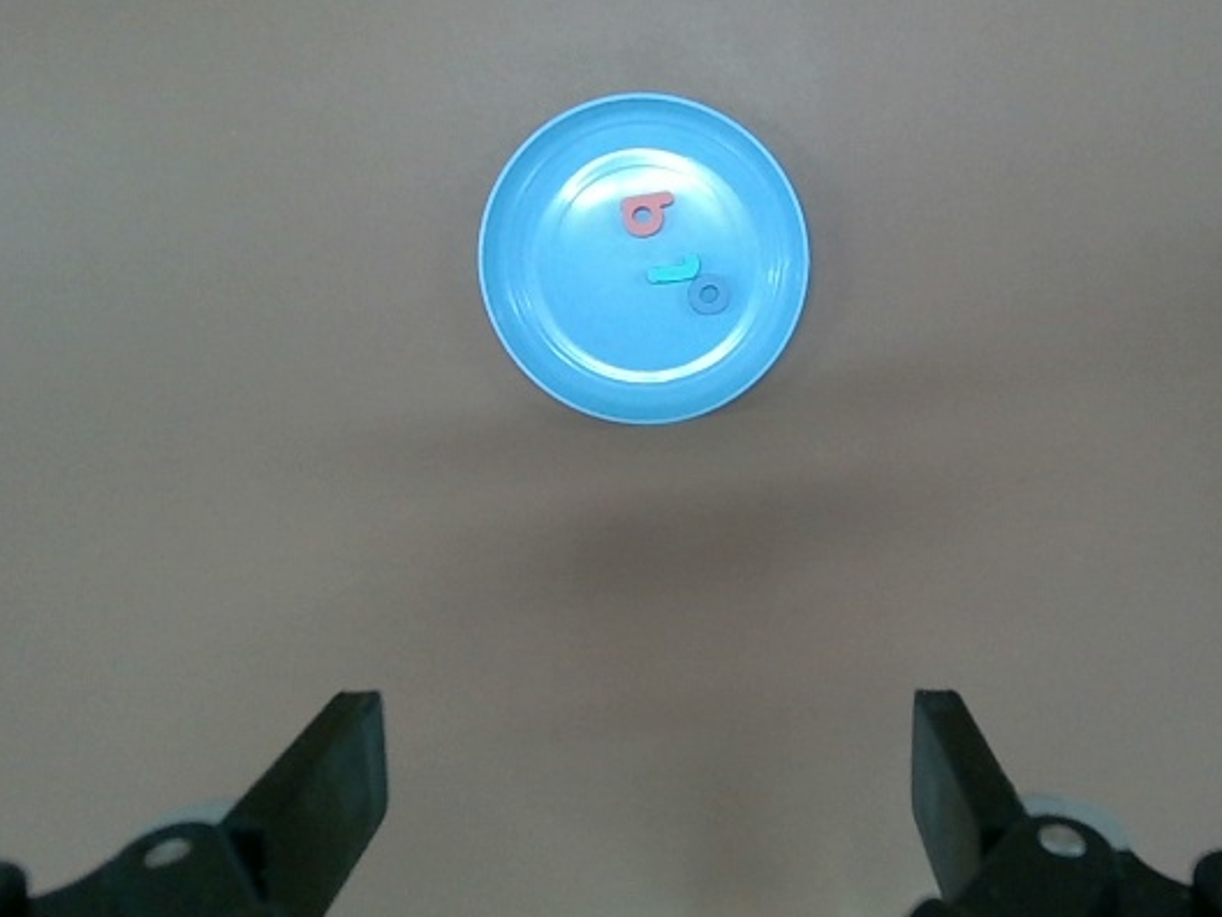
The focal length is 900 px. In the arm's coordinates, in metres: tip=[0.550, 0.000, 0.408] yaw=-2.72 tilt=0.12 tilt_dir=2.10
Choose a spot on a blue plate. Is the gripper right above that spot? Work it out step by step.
Blue plate: at (568, 329)
Spot straight below the gripper: (683, 339)
Offset right in the image ≈ -0.071 m
Offset up in the image ≈ 0.008 m
Image right, in the arm's axes = (cos(yaw), sin(yaw)) = (cos(-2.72), sin(-2.72)) = (-0.912, -0.409)
Image up, in the arm's axes = (-sin(yaw), cos(yaw)) = (0.409, -0.912)
Move = offset right · image right + offset up · image up = -0.071 · (-0.912, -0.409) + 0.008 · (0.409, -0.912) = (0.068, 0.022) m
Target = tip + move = (0.550, 0.000) + (0.068, 0.022) = (0.618, 0.022) m
Length of the move = √(0.068² + 0.022²) = 0.071 m
Lined up (within 0.02 m)? 0.071 ≥ 0.02, so no
